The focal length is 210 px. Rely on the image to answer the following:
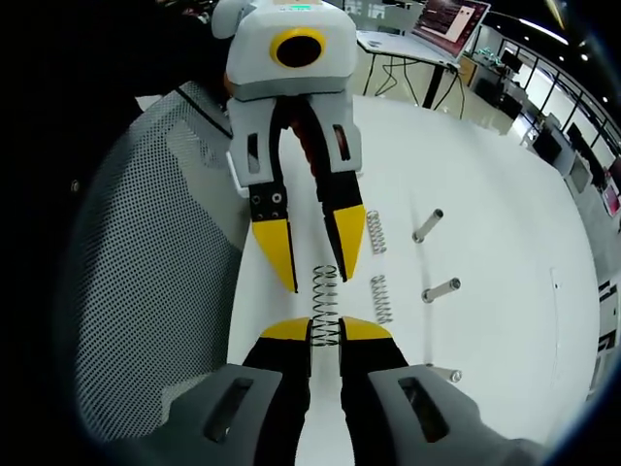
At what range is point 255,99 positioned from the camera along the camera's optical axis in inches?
4.30

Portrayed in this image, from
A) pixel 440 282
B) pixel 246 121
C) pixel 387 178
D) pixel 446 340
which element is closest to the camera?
pixel 246 121

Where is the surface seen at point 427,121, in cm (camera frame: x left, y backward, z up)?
(-26.0, -39.2, 25.9)

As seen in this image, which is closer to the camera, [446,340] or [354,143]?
[354,143]

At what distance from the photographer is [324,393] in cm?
15.7

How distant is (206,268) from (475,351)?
0.347 m

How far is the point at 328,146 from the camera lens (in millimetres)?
122

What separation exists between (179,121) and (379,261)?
0.919 feet

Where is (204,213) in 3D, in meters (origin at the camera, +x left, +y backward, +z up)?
(0.134, -0.214, 0.020)

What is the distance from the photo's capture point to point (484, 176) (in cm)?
31.4

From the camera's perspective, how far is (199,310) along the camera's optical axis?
0.623 feet

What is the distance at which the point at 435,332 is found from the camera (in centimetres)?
18.4

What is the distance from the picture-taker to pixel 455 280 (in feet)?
0.514

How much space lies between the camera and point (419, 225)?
25.2cm

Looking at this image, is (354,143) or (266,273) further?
(266,273)

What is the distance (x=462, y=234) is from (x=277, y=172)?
269 mm

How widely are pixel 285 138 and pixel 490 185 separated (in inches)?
16.35
